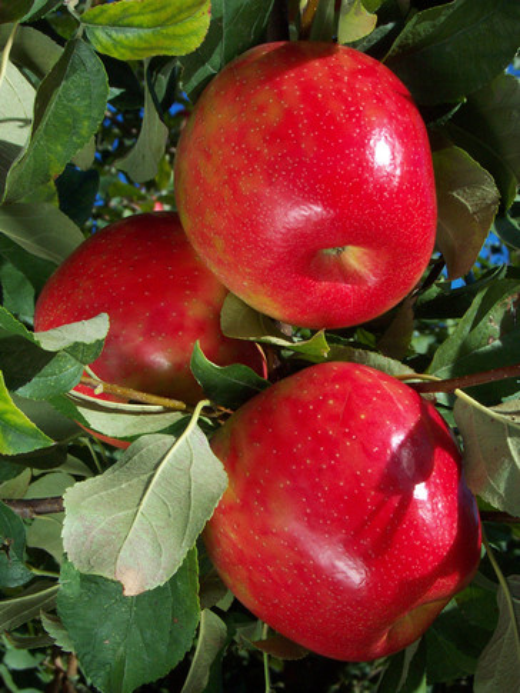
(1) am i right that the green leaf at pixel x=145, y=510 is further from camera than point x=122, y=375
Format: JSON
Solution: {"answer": false}
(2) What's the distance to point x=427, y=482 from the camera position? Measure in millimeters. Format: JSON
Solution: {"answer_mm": 304}
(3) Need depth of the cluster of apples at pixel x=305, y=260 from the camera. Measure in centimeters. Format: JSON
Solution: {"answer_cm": 30.7}
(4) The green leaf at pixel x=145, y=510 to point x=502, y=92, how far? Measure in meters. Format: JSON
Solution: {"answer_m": 0.154}
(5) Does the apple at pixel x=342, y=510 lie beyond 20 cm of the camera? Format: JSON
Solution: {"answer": true}
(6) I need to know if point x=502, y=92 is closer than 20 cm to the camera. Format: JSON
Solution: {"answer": false}
